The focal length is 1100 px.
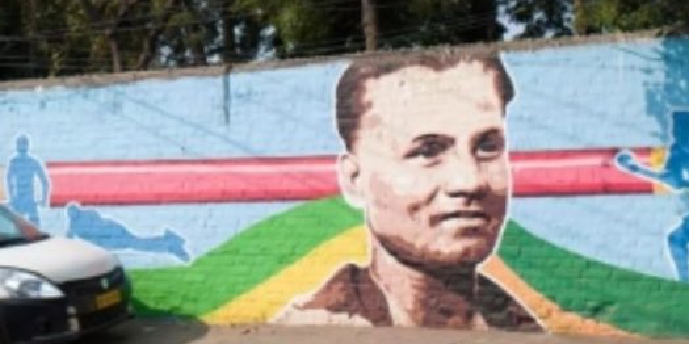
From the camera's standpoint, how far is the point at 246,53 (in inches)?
1024

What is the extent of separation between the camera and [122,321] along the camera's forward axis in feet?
31.3

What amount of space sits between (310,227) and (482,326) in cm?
176

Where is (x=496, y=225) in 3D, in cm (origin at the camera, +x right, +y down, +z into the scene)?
(124, 43, 894)

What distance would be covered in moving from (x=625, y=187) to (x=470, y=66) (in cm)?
158

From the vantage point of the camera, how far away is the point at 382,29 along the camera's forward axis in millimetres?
21707

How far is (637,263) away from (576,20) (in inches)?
380

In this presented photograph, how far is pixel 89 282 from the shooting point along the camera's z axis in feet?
29.9

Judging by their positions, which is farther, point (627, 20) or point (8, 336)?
point (627, 20)

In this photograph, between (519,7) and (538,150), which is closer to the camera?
(538,150)

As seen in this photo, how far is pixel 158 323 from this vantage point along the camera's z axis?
10.4 metres

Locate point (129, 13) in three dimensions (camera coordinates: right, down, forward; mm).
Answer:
(-4598, -3379, 23640)

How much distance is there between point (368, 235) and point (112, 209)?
270 cm

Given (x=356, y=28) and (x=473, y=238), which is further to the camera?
(x=356, y=28)

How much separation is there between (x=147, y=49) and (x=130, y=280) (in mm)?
13534

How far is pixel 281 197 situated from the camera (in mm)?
9810

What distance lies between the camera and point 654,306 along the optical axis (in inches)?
330

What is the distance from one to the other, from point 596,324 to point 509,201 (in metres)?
1.19

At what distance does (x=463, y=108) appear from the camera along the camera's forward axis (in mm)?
8974

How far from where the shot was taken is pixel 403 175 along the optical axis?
9.27 metres

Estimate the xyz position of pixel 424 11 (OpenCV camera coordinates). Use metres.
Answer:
(1.50, -3.02, 20.64)

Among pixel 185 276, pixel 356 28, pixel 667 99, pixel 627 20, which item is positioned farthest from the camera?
pixel 356 28

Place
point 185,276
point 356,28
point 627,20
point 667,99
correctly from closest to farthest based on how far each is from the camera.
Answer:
point 667,99 < point 185,276 < point 627,20 < point 356,28
